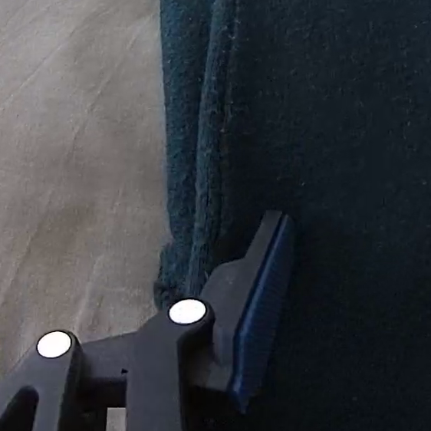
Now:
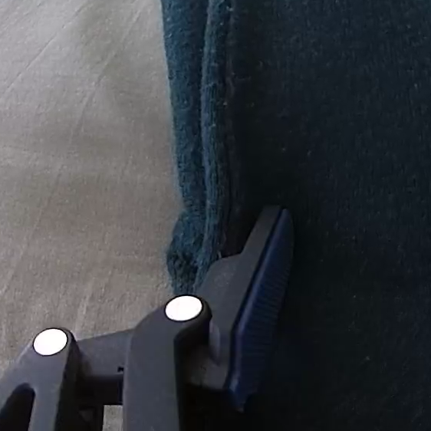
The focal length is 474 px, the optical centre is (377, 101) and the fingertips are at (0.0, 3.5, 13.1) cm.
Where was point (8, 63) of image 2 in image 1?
[0, 80]
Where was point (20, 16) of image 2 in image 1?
[12, 31]
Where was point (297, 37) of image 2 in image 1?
[295, 69]
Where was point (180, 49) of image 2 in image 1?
[178, 77]
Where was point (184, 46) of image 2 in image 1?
[182, 74]
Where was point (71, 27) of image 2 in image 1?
[65, 49]
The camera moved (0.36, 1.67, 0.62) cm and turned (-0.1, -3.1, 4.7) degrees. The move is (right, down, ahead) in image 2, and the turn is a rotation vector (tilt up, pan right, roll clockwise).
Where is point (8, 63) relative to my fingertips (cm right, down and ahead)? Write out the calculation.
In image 1: (0, 80)
Lens distortion: too large to triangulate
Depth by eye ≈ 13.6 cm
Right of the camera ≈ -13.8 cm
Down from the camera ≈ -1.4 cm
From the fingertips = (right, down, depth) - fingertips = (-13.8, -1.4, 13.6) - (0.0, 3.5, 13.1) = (-13.8, -4.9, 0.5) cm
If I closed now, would that point be between the fingertips? no
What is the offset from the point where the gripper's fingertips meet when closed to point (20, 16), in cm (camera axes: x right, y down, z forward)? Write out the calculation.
In image 1: (12, 31)
Lens distortion: too large to triangulate
Depth by eye ≈ 15.2 cm
Right of the camera ≈ -14.8 cm
Down from the camera ≈ -3.5 cm
From the fingertips = (right, down, depth) - fingertips = (-14.8, -3.5, 15.2) - (0.0, 3.5, 13.1) = (-14.8, -7.0, 2.1) cm
If I closed now, would that point be between the fingertips? no
